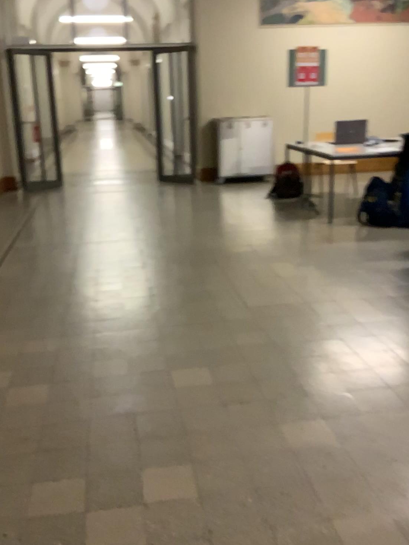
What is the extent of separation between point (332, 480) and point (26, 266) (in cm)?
337

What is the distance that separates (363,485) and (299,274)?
2478 mm

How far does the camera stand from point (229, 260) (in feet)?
16.1

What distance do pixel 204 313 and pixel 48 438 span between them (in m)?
1.54

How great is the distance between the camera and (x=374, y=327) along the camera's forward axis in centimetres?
354

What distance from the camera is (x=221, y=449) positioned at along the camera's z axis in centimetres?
239

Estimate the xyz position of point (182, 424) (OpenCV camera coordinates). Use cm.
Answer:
(-9, 64, 256)

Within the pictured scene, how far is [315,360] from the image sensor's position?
10.3ft

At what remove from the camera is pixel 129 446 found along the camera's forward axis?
241 cm

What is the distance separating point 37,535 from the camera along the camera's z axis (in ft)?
6.39

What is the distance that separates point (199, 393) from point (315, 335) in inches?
36.8

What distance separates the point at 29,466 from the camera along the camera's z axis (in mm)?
2298

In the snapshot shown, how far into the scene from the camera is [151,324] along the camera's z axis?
365 centimetres

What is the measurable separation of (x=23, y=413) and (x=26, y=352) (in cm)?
67

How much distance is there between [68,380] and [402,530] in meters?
1.68

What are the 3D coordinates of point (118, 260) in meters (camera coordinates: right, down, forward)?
(-0.72, -0.10, 4.94)

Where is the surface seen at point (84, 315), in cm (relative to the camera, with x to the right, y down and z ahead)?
(-76, 28, 380)

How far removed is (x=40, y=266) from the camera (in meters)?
4.83
